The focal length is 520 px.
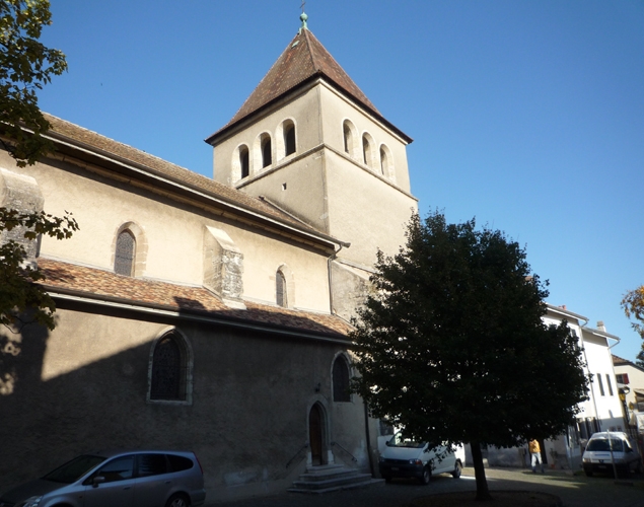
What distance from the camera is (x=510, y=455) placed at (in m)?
21.7

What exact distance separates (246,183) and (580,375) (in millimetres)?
17065

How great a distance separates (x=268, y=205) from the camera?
875 inches

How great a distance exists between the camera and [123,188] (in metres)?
13.6

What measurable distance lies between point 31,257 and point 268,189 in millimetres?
13806

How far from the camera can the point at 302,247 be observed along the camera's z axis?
1856cm

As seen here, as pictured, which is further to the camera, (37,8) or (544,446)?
(544,446)

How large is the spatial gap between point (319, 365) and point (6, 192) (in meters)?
9.04

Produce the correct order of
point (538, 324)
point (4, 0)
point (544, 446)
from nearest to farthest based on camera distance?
point (4, 0) → point (538, 324) → point (544, 446)

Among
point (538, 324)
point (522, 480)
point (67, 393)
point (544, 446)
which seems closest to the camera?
point (67, 393)

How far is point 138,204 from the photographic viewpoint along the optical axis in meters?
13.8

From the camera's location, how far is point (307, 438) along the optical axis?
14070mm

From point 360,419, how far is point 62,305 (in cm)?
975

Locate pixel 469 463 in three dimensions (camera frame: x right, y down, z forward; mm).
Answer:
(6398, 9156, 22422)

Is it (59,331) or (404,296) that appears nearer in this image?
(59,331)

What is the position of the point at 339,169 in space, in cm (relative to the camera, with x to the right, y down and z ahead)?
(73, -353, 2175)

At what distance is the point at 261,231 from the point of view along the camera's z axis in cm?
1712

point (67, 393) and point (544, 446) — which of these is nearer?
point (67, 393)

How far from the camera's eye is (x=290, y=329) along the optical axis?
13.9 meters

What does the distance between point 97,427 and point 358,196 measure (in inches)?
587

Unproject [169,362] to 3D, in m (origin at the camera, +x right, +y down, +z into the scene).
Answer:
(-3.46, 2.48, 11.71)

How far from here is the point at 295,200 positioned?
21.8m

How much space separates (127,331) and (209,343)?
207cm
